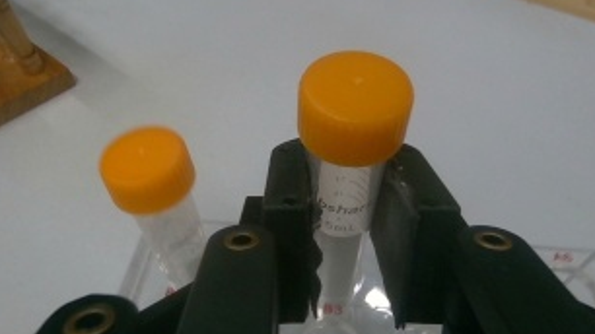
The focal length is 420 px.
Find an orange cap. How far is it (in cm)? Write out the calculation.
Position in the image: (354, 88)
Opposite edges: (352, 166), (359, 52)
Span in the image = √((359 − 352)² + (166 − 52)²) = 114 px
Real span ≈ 1.8 cm
Distance from the camera = focal length × real span / span in the image = 420 × 1.8 / 114 = 6.6 cm
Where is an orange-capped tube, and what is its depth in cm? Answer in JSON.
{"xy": [148, 169], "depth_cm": 9.7}
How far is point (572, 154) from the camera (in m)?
0.260
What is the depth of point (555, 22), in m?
0.362
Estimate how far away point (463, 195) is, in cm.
24.1
